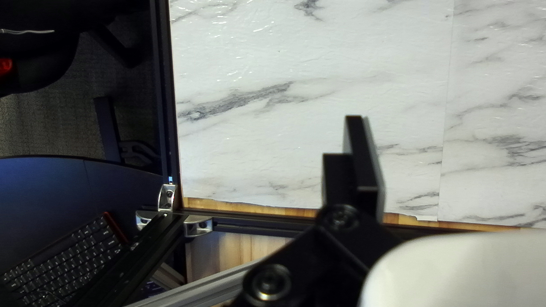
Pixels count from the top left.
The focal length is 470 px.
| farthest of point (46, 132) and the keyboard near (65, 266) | point (46, 132) |
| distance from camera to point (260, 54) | 0.514 metres |
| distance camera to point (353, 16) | 0.480 metres |
